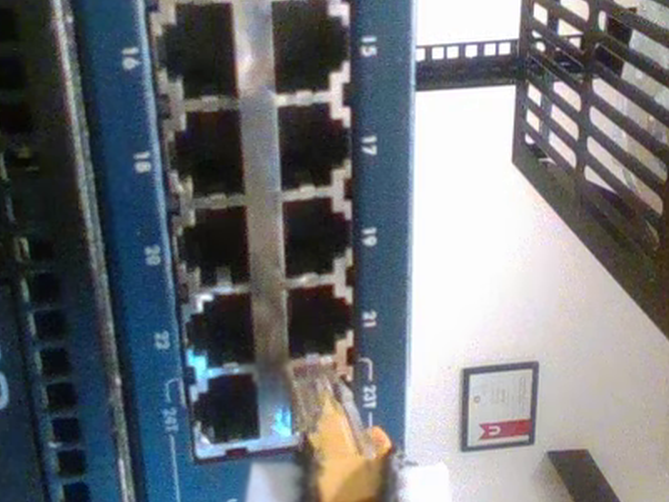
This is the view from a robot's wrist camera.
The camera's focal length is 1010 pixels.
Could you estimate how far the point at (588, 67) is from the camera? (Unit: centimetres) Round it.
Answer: approx. 48 cm
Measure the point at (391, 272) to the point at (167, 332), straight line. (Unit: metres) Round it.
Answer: approx. 0.03 m
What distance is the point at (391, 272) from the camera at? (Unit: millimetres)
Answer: approx. 153 mm
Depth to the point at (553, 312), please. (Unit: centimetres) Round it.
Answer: approx. 312 cm
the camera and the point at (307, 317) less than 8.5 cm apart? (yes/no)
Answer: no
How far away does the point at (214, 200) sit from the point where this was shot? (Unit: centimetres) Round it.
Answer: approx. 14 cm
